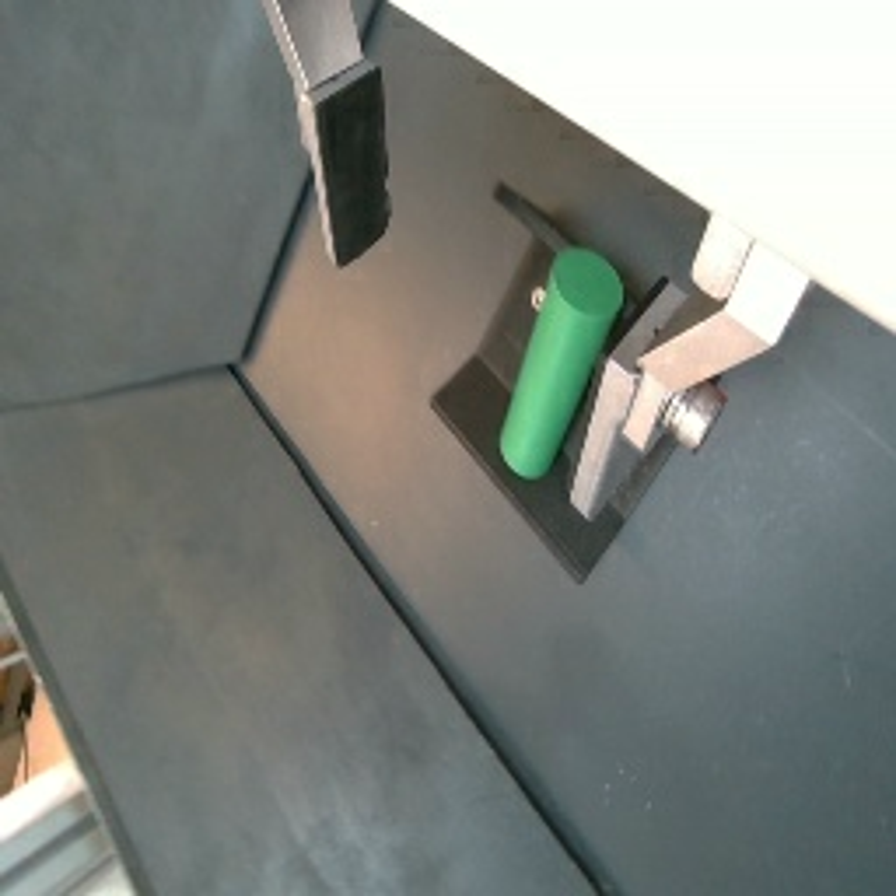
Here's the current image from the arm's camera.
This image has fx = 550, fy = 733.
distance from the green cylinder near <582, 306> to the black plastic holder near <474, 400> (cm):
11.1
